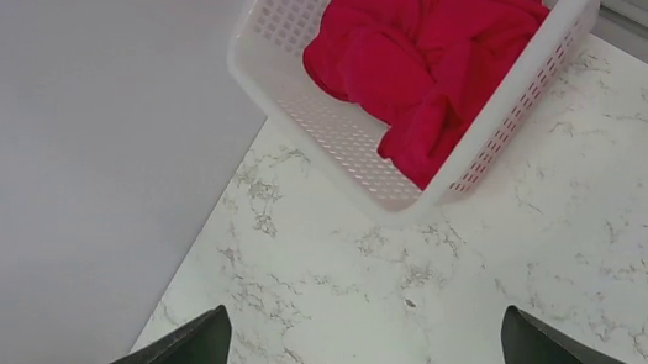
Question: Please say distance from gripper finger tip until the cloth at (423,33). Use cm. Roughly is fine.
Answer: 38

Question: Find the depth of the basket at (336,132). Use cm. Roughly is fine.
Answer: 47

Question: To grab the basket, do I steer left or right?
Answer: left

